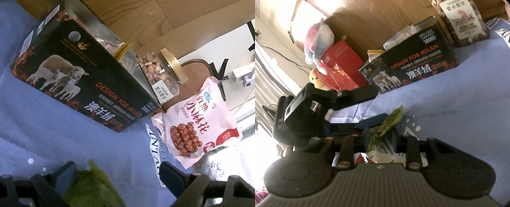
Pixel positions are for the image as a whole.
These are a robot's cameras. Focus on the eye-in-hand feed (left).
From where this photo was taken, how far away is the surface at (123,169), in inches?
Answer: 9.3
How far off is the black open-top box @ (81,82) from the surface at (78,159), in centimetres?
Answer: 8.3
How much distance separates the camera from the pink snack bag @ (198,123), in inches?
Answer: 18.3
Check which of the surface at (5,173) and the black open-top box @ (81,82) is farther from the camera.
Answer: black open-top box @ (81,82)
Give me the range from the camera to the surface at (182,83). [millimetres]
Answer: 358
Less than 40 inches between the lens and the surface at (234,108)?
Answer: yes
